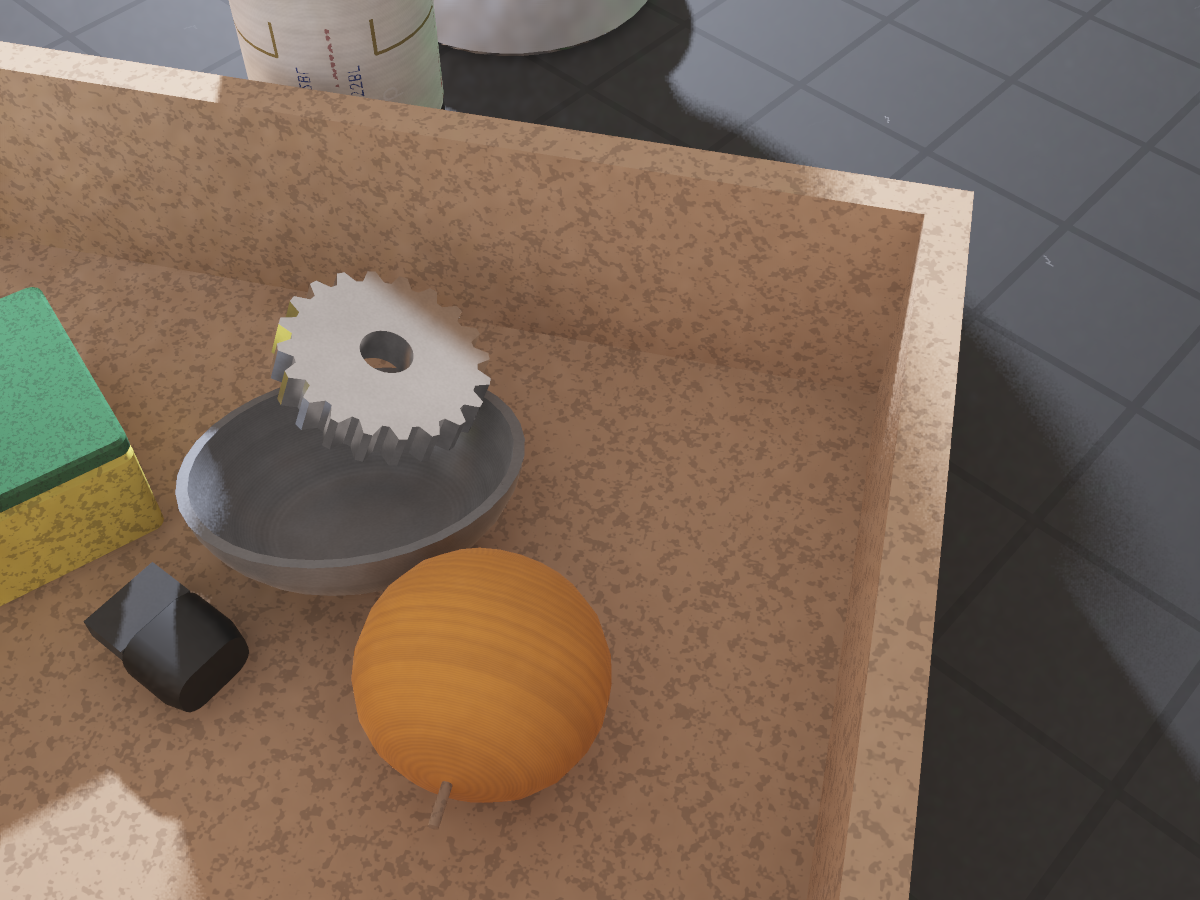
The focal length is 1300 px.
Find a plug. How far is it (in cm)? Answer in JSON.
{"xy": [170, 639], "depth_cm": 32.4}
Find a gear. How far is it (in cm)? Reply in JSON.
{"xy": [365, 394], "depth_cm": 33.7}
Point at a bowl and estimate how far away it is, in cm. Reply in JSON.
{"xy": [341, 498], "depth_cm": 36.4}
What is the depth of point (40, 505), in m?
0.331
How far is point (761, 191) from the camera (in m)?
0.346
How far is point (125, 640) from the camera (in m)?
0.327
